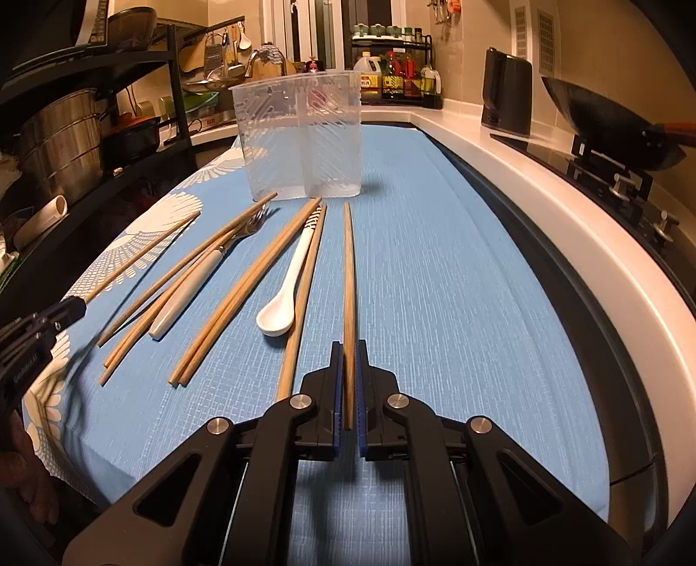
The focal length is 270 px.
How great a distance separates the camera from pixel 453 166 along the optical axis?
0.409 metres

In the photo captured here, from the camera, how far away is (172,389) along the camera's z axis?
12.6 cm

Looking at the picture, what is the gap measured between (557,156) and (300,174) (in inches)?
20.36

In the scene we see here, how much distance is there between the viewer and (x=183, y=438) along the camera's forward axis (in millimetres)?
104

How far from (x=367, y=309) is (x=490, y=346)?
8.4cm

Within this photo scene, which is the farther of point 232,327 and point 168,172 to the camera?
point 168,172

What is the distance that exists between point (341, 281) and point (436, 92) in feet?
3.813

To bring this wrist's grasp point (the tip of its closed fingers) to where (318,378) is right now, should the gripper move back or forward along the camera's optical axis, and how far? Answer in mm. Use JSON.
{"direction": "back", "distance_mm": 36}

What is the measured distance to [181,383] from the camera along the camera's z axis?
0.127 meters

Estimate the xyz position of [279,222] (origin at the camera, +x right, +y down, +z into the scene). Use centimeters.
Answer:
(-7.3, -6.7, 27.1)

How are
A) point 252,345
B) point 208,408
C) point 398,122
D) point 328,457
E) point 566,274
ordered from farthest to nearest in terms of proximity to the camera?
point 398,122
point 566,274
point 252,345
point 208,408
point 328,457

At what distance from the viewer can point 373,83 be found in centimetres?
96.6

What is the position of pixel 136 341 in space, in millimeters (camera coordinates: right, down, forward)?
(-158, 42, 151)

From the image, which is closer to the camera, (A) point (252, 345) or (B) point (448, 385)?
(B) point (448, 385)

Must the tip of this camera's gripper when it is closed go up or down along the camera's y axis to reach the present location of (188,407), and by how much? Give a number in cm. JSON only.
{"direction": "down", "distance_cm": 3.1}

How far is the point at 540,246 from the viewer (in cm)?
22.2

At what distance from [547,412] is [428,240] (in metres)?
0.172

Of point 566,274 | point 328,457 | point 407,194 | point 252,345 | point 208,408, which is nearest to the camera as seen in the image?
point 328,457

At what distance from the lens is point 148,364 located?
13.7 cm

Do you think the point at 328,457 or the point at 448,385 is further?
the point at 448,385

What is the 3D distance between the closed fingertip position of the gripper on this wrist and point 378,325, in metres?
0.042

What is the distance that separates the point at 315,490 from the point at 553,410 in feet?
0.442

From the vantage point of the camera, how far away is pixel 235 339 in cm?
15.7

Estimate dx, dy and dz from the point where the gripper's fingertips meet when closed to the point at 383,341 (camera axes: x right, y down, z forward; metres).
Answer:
(0.020, -0.004, 0.026)

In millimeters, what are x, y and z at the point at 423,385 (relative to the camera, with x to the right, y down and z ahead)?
(40, 53, 131)

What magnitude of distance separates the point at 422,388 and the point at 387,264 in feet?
0.351

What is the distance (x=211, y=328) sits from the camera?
154 millimetres
